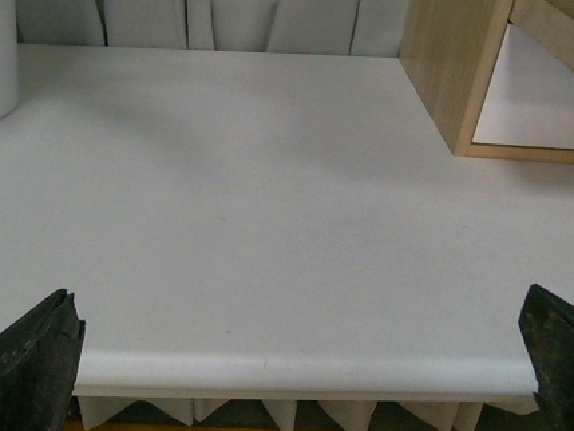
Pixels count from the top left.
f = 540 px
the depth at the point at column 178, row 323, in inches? Roughly 11.3 in from the viewpoint.
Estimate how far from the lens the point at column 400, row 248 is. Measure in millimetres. Somewhere near 358 mm.
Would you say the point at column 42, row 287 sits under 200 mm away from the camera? No.
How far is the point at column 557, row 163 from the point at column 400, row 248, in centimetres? Best guess: 20.3 cm.
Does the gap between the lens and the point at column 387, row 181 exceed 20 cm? Yes.
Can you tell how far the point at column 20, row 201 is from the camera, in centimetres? The camera is 37.1 cm from the point at column 20, row 201.
